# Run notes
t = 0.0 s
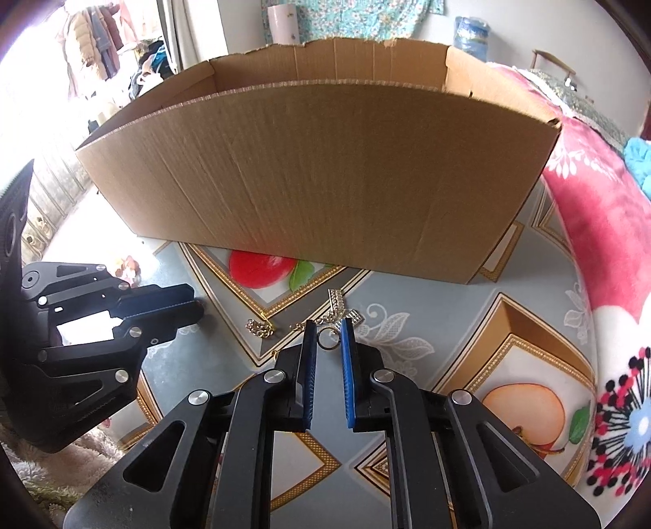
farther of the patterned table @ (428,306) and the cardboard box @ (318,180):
the patterned table
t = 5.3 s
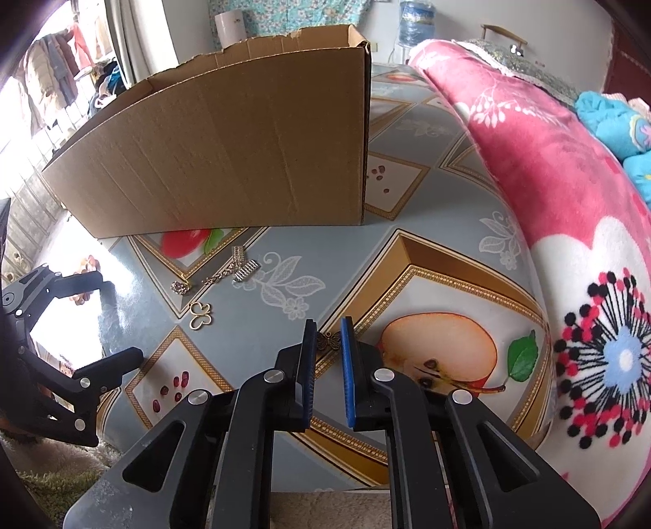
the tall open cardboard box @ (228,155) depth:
4.5 in
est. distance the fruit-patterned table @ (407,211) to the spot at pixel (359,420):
5.3 in
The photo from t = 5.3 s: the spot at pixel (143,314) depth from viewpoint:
5.5 in
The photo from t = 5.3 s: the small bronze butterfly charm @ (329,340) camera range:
4.9 in
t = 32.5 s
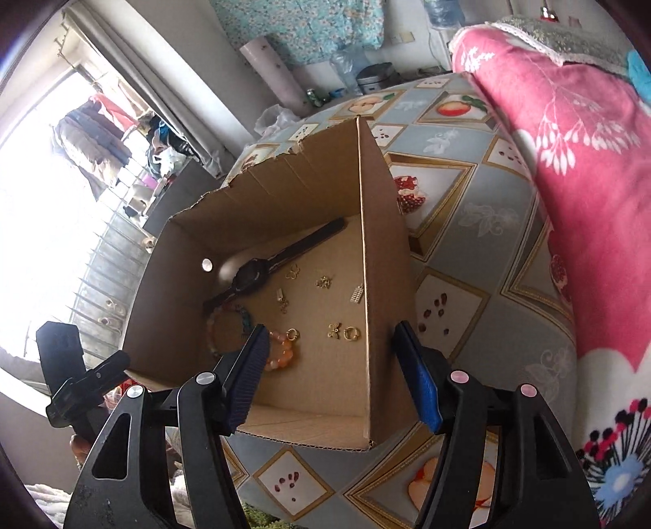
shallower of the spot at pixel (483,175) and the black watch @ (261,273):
the spot at pixel (483,175)
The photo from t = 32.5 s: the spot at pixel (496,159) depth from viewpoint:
8.5 in
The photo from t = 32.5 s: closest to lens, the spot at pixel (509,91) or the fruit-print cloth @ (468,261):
the fruit-print cloth @ (468,261)
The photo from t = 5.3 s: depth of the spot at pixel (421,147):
7.9 in
